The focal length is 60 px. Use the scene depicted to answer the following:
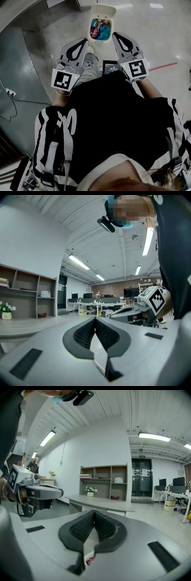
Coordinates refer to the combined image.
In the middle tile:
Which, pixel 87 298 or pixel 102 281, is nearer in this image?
pixel 87 298

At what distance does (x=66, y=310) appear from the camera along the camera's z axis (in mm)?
3908

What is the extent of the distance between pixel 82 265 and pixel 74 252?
27.88 inches

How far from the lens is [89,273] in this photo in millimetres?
4282

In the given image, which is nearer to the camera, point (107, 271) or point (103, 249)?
point (103, 249)

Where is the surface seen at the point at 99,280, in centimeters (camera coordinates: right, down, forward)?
(38.7, -100.9, 546.8)

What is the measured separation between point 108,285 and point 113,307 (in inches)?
117.10

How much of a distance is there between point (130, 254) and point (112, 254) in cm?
95.9

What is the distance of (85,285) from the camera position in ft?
19.022

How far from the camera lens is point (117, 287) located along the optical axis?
201.83 inches

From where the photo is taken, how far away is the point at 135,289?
166.86 inches

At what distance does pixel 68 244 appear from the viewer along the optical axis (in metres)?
1.692

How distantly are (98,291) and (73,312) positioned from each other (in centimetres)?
311.9

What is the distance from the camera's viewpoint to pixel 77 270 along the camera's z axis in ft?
11.614

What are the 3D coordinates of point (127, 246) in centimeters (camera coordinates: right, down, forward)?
(137.2, -186.6, 183.3)

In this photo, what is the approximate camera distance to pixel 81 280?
4983mm

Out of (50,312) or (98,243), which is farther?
(98,243)
